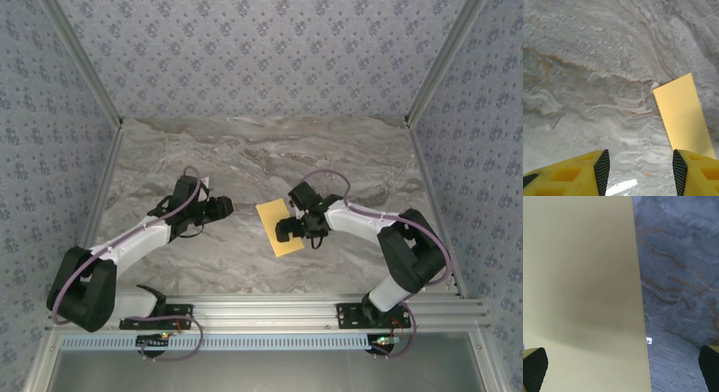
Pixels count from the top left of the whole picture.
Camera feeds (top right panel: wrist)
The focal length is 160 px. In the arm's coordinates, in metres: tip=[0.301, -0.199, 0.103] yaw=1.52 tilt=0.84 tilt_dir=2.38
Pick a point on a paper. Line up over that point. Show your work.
Paper: pixel (682, 118)
Spot straight below the gripper: (590, 142)
Gap right in the picture: about 0.143 m
Gap up in the picture: about 0.027 m
Picture right, in the arm's axes = (cos(yaw), sin(yaw)) = (cos(1.52), sin(1.52)) = (0.051, 0.999)
Picture up, in the arm's axes = (-sin(yaw), cos(yaw)) = (-0.999, 0.051)
Move = gap right * picture right + gap up * picture up = 0.143 * (0.051, 0.999) + 0.027 * (-0.999, 0.051) = (-0.020, 0.144) m
Target = tip + move = (0.301, -0.199) + (-0.020, 0.144) = (0.281, -0.055) m
Length of the move = sqrt((-0.020)^2 + 0.144^2) = 0.145 m
Lined up already (within 0.02 m)? 0.145 >= 0.02, so no
